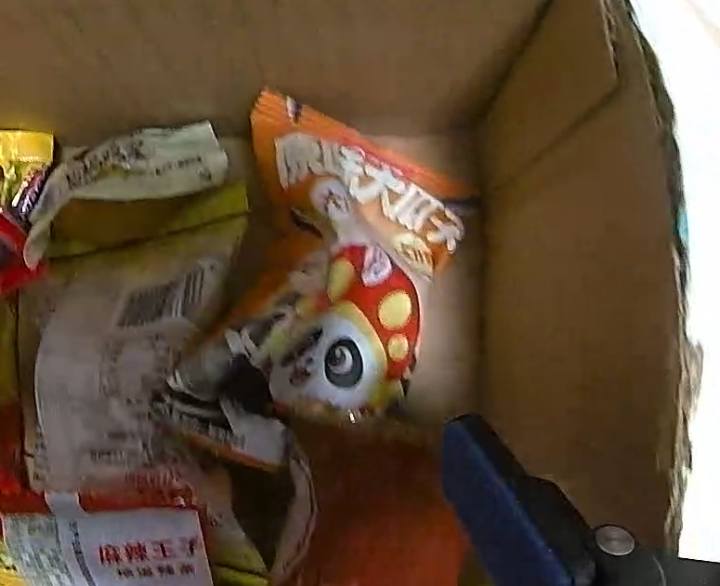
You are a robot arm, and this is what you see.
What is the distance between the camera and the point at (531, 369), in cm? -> 16.2 cm
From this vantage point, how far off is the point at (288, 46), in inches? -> 5.3 in
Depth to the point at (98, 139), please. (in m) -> 0.182 m
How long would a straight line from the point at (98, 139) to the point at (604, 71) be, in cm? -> 16.5 cm
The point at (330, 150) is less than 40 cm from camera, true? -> yes
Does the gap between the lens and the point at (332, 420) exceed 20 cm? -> no
